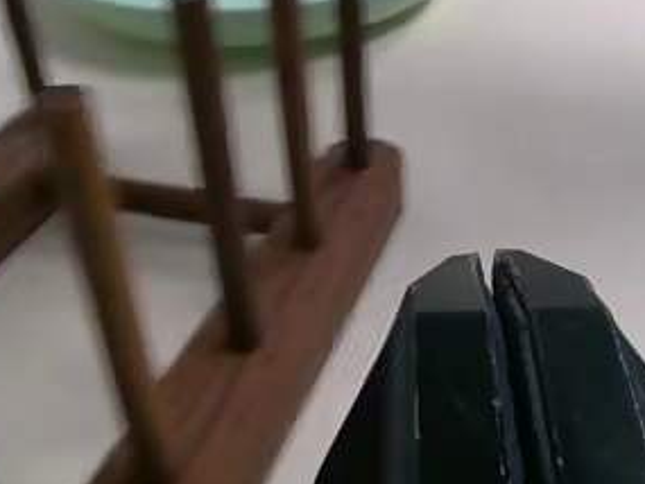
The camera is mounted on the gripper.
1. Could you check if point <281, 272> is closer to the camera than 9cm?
no
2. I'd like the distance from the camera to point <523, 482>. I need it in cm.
roughly 6.7cm
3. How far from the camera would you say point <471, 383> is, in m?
roughly 0.073m
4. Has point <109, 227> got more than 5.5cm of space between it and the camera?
yes
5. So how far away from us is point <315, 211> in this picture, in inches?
roughly 8.5in
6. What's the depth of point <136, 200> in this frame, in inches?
roughly 10.2in
